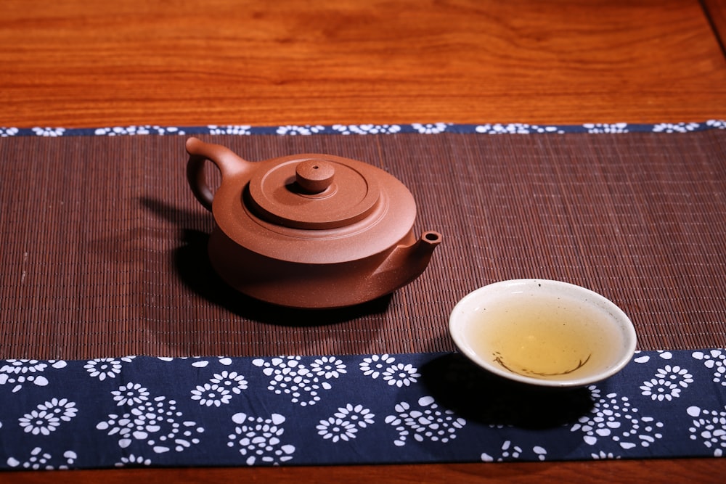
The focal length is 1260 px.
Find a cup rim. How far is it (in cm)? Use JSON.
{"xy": [557, 287], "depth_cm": 57.4}
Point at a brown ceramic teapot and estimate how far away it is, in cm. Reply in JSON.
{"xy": [308, 227], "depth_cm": 57.4}
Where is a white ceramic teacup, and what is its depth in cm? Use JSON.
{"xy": [543, 333], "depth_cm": 56.6}
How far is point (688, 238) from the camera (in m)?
0.667
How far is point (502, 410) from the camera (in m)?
0.557
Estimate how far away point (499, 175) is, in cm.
71.0
